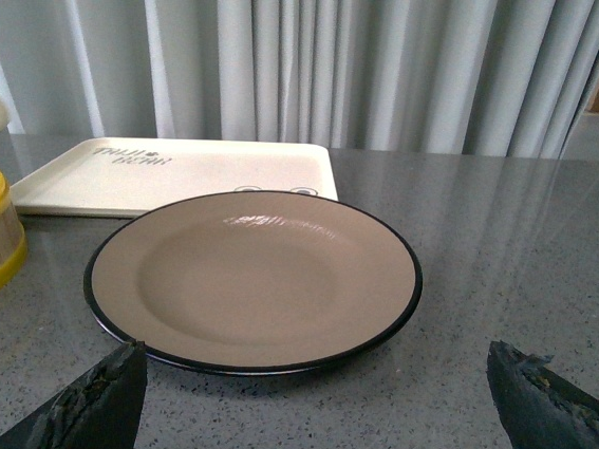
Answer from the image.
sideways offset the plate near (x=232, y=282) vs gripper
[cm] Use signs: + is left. 4.0
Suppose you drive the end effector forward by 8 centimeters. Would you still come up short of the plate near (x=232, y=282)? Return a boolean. true
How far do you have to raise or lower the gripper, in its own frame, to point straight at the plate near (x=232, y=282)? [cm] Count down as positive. 10.9
